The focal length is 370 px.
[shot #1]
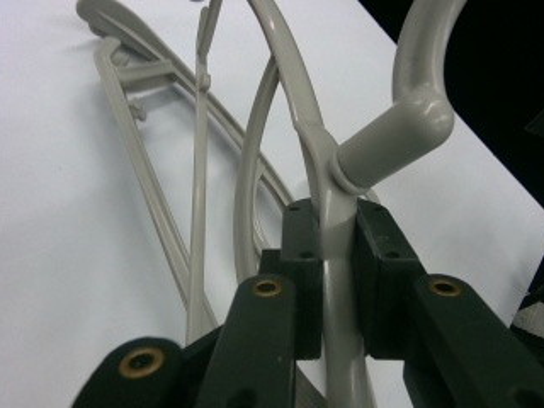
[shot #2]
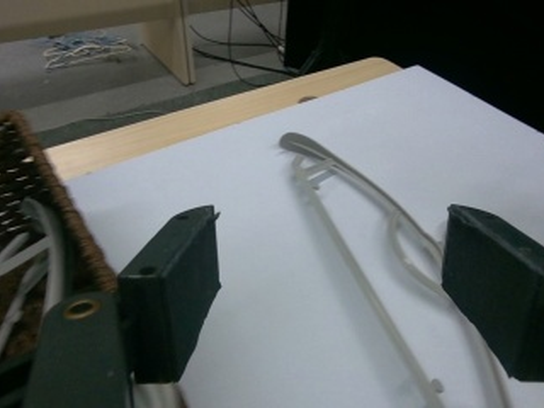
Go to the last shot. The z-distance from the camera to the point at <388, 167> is 47 centimetres.
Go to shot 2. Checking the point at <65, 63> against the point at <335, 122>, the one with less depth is the point at <335, 122>.
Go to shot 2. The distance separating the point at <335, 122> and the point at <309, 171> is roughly 14 centimetres.
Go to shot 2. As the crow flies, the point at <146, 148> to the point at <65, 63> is 172 centimetres.
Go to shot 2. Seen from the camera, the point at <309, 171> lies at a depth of 43 centimetres.
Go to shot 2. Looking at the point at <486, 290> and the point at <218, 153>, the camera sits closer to the point at <486, 290>.
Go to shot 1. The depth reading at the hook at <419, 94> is 8 centimetres.
